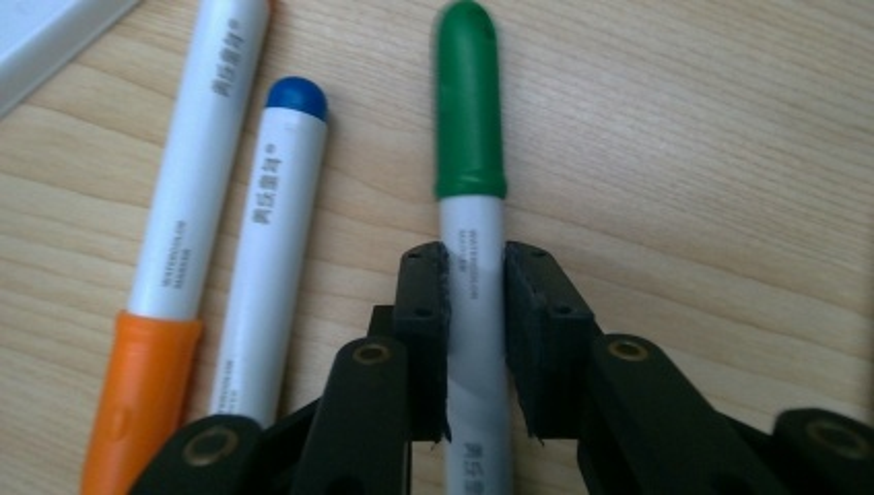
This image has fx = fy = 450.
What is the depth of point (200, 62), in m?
0.10
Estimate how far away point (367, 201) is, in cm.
11.5
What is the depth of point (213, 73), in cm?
10.4
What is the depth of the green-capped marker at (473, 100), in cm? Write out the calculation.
Actual size ≈ 1.3 cm
Opposite edges: (435, 100), (499, 100)
Apparent size = 499 − 435 = 64 px
Distance = focal length × actual size / apparent size = 450 × 1.3 / 64 = 9.1 cm
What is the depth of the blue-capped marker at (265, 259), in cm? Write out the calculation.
Actual size ≈ 1.5 cm
Opposite edges: (235, 254), (302, 267)
Apparent size = √((302 − 235)² + (267 − 254)²) = 68 px
Distance = focal length × actual size / apparent size = 450 × 1.5 / 68 = 9.9 cm
